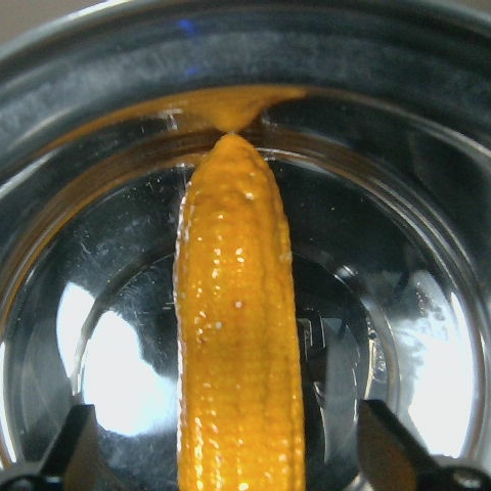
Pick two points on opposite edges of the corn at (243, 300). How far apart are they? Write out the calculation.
Actual span ≈ 4.1 cm
Edge pixels: (173, 302), (293, 299)
Span in the image = √((293 - 173)² + (302 - 299)²) = 120 px
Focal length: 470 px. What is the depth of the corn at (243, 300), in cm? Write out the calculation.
Depth = focal length · actual span / span in the image = 470 · 4.1 / 120 = 16.1 cm
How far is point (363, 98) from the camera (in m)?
0.12
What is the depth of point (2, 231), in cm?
15.5
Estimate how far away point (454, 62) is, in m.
0.11
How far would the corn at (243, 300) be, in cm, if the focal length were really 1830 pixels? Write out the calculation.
Depth = focal length · actual span / span in the image = 1830 · 4.1 / 120 = 62.5 cm
